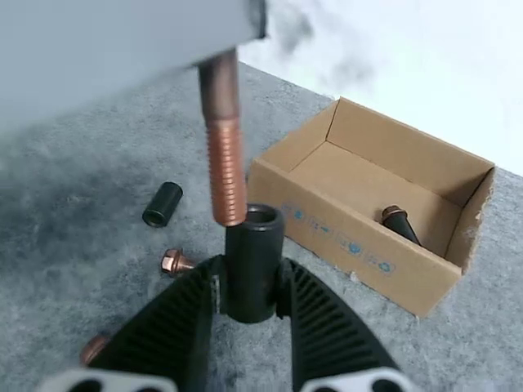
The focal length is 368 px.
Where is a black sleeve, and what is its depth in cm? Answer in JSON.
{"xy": [254, 238], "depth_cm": 11.6}
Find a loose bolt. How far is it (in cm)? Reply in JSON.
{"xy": [173, 261], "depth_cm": 22.9}
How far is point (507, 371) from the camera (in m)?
0.225
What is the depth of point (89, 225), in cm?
25.6
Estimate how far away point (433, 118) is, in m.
0.431
